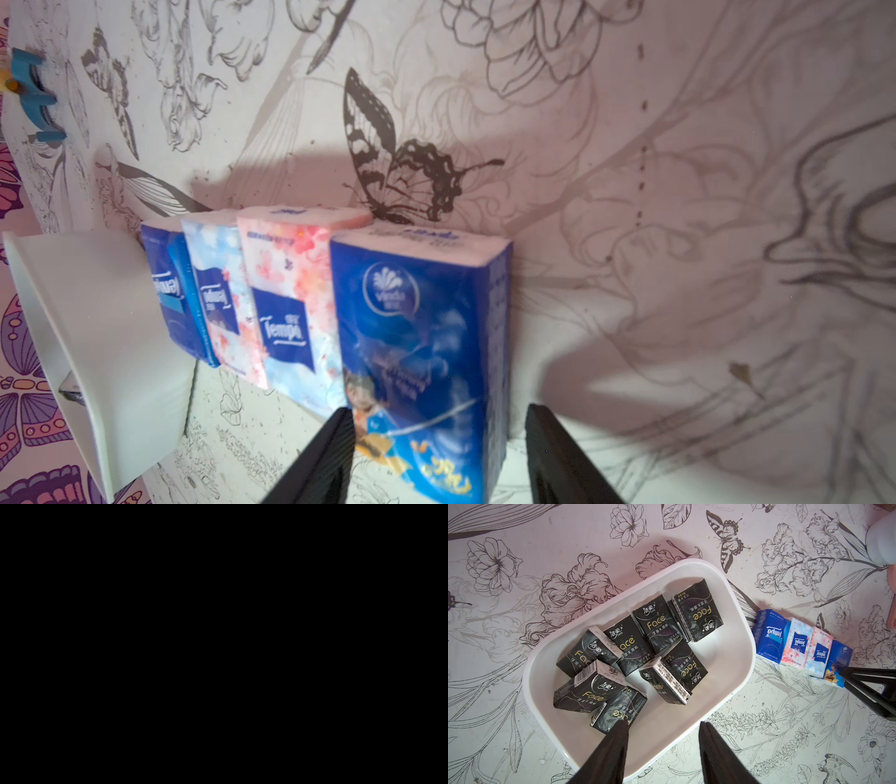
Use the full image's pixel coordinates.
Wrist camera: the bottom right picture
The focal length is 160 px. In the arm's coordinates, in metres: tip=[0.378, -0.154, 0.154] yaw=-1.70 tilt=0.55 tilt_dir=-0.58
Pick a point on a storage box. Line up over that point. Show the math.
Storage box: at (742, 649)
Going straight down, the gripper lands at: (640, 681)
Error right in the picture ≈ 0.133 m
Error up in the picture ≈ 0.042 m
Picture right, in the arm's axes = (cos(yaw), sin(yaw)) = (cos(-1.70), sin(-1.70)) = (-0.129, -0.992)
Picture up, in the arm's axes = (-sin(yaw), cos(yaw)) = (0.992, -0.129)
Move = error right · picture right + error up · picture up = 0.133 · (-0.129, -0.992) + 0.042 · (0.992, -0.129) = (0.025, -0.137) m
Goal = tip + move = (0.378, -0.154) + (0.025, -0.137) = (0.403, -0.291) m
Length of the move = √(0.025² + (-0.137)²) = 0.139 m
Lined up already (within 0.02 m)? 0.139 ≥ 0.02, so no
